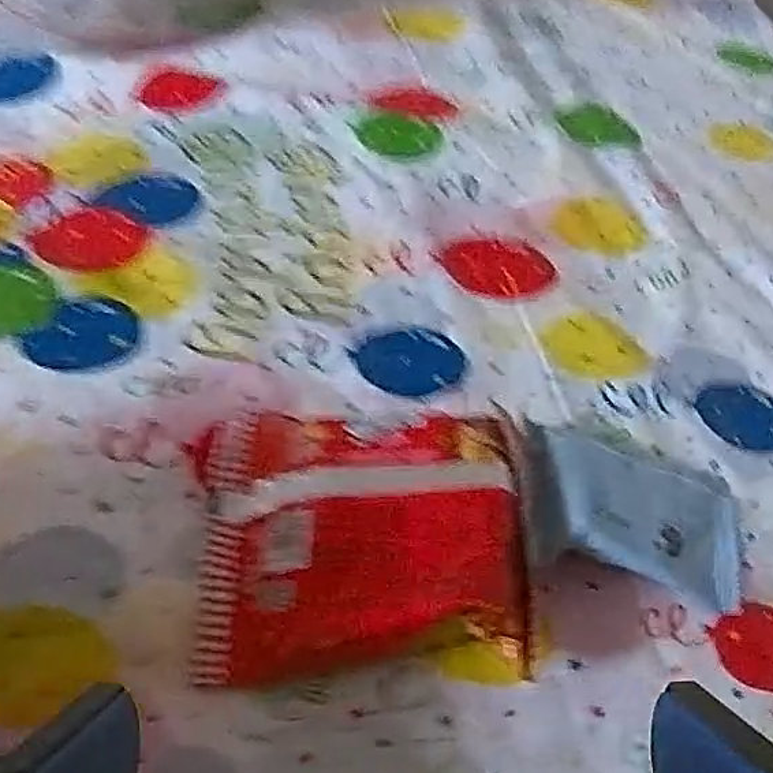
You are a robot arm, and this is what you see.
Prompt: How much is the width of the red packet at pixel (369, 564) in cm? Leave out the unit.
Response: 6.8

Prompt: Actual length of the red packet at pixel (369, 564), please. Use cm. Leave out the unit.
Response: 9.5

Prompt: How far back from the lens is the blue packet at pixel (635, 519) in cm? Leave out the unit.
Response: 31.4

